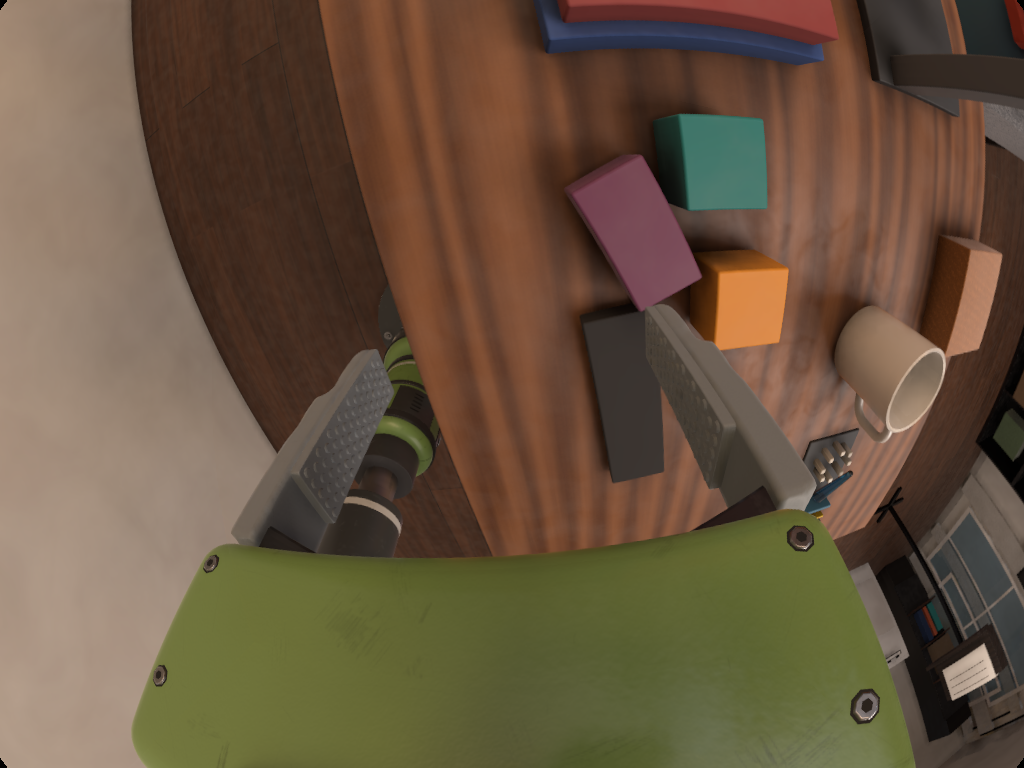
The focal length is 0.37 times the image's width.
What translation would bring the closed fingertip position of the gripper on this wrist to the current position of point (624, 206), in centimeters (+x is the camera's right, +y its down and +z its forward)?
(6.7, -9.2, 5.6)

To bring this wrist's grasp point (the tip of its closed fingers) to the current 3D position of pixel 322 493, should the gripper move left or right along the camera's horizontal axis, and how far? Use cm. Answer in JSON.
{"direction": "left", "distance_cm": 5.3}

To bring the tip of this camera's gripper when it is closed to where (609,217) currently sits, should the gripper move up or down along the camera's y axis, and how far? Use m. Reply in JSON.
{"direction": "up", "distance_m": 0.086}

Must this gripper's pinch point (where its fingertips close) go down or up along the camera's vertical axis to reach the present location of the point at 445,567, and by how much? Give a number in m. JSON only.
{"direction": "down", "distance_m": 0.037}

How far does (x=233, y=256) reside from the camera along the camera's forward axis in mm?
1030

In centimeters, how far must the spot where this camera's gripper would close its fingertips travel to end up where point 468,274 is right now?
14.9

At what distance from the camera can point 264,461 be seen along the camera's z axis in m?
1.44

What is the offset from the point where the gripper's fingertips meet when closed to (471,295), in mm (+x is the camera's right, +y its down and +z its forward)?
(-30, -55, 138)

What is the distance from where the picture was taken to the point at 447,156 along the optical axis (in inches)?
8.91

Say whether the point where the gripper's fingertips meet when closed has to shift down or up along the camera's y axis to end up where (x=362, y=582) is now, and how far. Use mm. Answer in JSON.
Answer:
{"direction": "down", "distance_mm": 40}

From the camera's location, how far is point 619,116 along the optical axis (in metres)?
0.21

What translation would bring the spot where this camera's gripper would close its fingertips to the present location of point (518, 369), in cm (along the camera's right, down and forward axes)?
(0.6, 0.0, 17.2)

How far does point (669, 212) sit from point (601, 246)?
4.9 centimetres

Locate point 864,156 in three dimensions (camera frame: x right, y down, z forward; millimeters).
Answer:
(305, -197, 186)

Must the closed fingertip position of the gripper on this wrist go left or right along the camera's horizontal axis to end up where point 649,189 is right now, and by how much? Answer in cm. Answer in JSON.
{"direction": "right", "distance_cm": 8.1}

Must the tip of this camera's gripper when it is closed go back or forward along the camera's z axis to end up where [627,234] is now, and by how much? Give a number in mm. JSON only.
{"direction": "forward", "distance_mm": 65}

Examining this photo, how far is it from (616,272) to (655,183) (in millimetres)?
65

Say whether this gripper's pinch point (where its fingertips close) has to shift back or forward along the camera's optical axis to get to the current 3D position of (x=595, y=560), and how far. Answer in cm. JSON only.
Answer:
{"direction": "back", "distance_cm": 10.2}

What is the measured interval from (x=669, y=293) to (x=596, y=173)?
90 mm

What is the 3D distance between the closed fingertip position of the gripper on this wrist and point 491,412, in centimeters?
20.2
